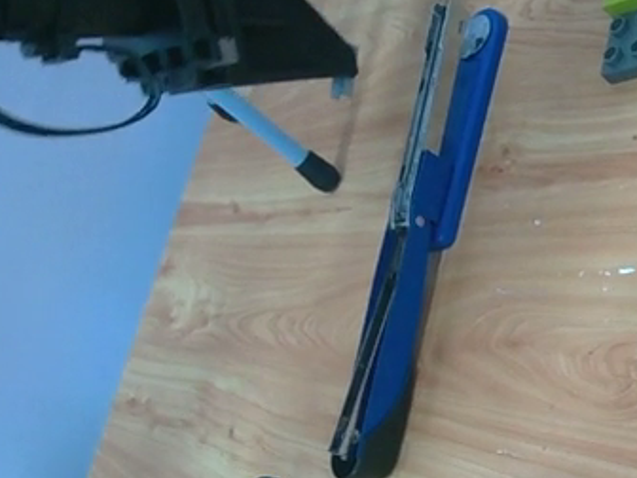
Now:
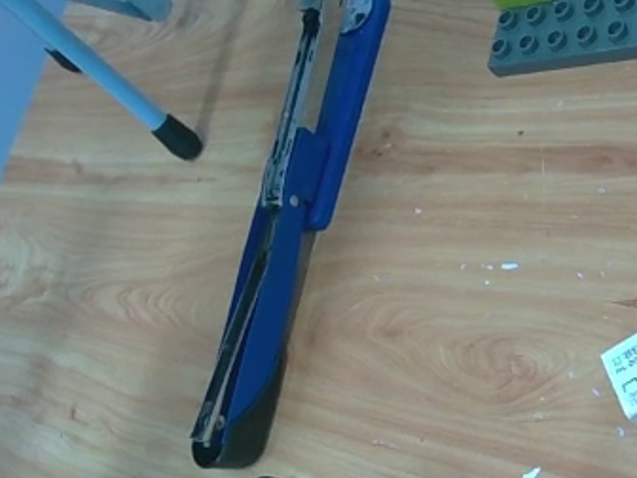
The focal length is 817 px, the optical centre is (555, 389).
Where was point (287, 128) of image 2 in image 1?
[412, 153]
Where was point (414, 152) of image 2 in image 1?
[532, 166]
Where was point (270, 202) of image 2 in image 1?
[398, 224]
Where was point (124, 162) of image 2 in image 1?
[273, 199]
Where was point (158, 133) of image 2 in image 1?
[301, 170]
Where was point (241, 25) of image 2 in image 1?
[375, 60]
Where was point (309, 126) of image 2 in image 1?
[434, 149]
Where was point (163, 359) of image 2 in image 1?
[308, 379]
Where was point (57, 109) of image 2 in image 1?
[219, 156]
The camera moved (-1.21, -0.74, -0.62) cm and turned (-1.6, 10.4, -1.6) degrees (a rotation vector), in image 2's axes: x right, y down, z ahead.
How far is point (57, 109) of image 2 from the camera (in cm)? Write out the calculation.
In image 1: (219, 156)
Lens distortion: too large to triangulate
Depth by eye: about 63.4 cm
